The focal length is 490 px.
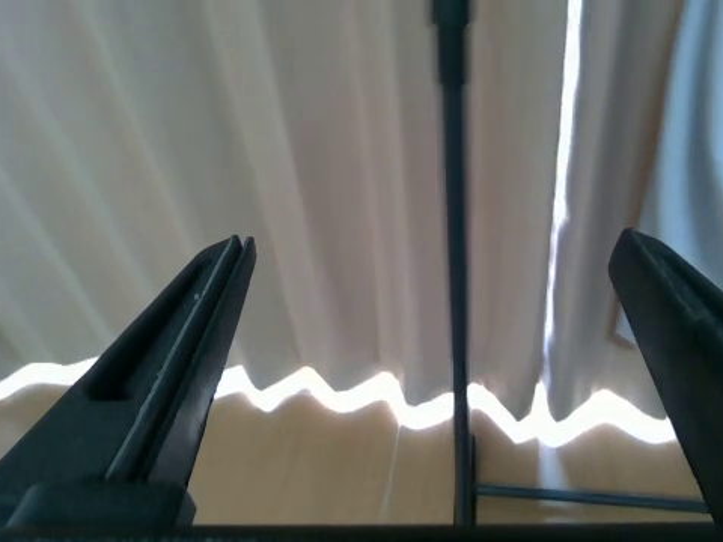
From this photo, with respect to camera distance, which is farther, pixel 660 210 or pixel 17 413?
pixel 17 413

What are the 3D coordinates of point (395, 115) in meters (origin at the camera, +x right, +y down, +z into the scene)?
(0.045, -0.204, 0.639)

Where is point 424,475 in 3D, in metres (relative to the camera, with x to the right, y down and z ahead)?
(0.118, 0.381, 0.908)

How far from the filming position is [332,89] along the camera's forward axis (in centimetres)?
65.3

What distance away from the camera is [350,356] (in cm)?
100.3

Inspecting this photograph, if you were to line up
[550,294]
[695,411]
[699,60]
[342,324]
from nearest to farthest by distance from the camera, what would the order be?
[695,411]
[699,60]
[550,294]
[342,324]

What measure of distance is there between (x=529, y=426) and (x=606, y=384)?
0.168 metres

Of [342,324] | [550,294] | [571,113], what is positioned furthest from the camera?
[342,324]

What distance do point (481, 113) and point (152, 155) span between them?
1.602 feet

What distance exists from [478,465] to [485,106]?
2.102ft

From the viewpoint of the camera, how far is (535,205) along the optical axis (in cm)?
67.0

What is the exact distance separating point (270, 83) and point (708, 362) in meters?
0.638

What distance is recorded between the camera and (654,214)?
0.597 meters

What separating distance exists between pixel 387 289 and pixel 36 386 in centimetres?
98.2

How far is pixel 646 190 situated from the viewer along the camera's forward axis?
0.599 meters

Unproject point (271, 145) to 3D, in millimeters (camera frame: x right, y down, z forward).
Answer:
(-128, -183, 721)

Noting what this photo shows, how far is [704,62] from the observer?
0.476m

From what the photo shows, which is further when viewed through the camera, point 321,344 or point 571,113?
point 321,344

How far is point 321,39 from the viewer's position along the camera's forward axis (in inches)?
24.15

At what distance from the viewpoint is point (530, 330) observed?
0.805 metres

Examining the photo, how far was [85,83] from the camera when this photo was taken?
0.708 m

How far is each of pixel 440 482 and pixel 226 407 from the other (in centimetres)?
50.7

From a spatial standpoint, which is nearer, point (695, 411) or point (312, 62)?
point (695, 411)
